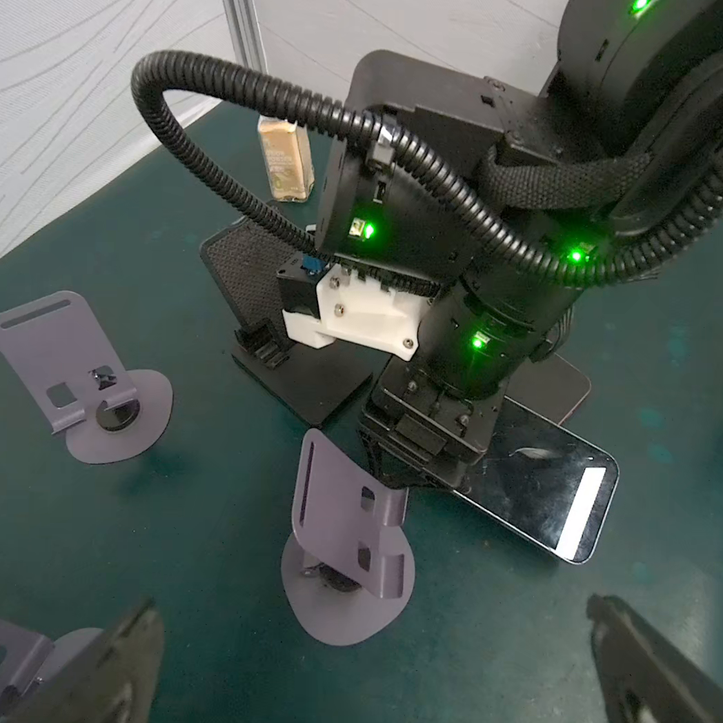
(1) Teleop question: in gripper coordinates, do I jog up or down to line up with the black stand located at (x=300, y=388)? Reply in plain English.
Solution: For pointing at the black stand located at (x=300, y=388), the required vertical shift in the tool frame is down.
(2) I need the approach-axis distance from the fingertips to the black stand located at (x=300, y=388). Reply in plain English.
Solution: Projected onto the approach axis, the distance from the fingertips to the black stand located at (x=300, y=388) comes to 26.8 cm.
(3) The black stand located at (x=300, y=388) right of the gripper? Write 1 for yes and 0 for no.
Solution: 0
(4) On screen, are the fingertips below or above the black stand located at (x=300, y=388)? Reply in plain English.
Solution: The fingertips appear below the black stand located at (x=300, y=388) in the image.
